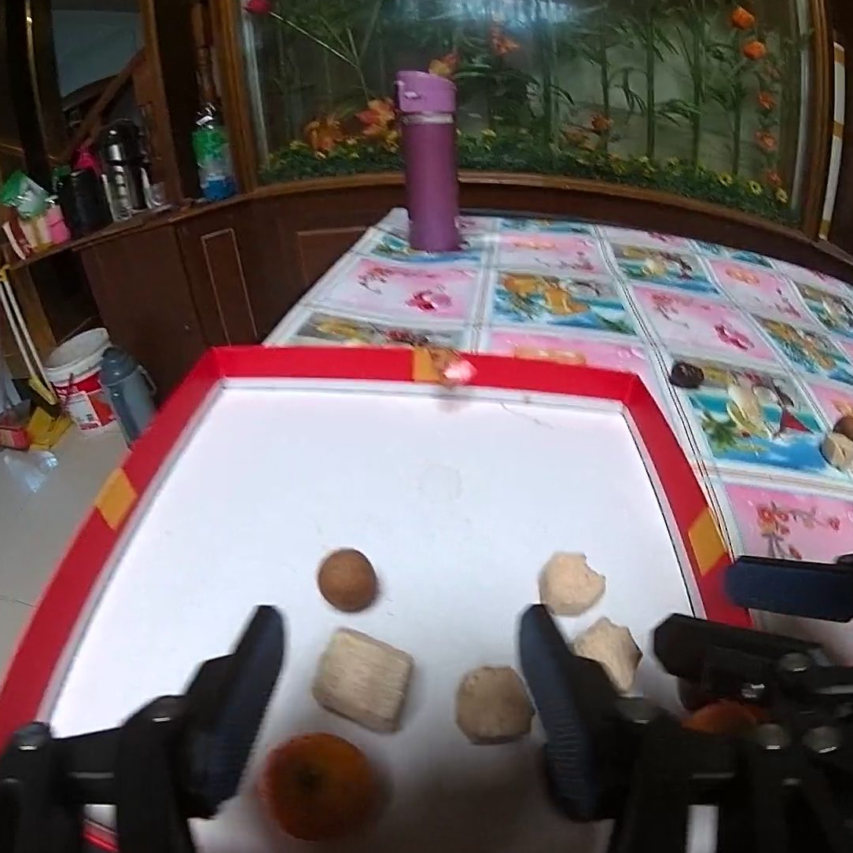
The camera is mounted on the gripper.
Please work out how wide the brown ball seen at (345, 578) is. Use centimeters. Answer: 2.0cm.
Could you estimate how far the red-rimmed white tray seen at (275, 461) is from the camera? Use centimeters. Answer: 24.0cm.
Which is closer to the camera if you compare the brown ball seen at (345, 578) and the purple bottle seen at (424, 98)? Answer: The brown ball.
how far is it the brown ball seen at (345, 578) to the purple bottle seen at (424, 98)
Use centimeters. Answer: 50.1cm.
